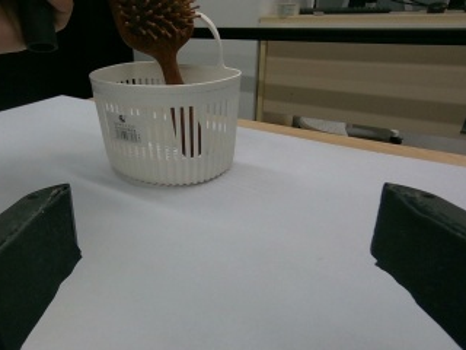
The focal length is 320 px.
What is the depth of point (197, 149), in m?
0.301
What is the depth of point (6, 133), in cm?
47.5
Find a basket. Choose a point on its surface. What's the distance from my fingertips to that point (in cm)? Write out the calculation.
Where the fingertips would meet: at (220, 193), depth ≈ 11.2 cm
Basket: at (169, 131), depth ≈ 28.6 cm
Forward = object depth - fingertip depth = 28.6 - 11.2 = 17.4 cm
Right of the fingertips ≈ -3.2 cm
Down from the fingertips ≈ -4.5 cm
Total distance = √(forward² + right² + down²) = √(17.4² + (-3.2)² + (-4.5)²) = 18.3 cm
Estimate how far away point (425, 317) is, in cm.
17.7
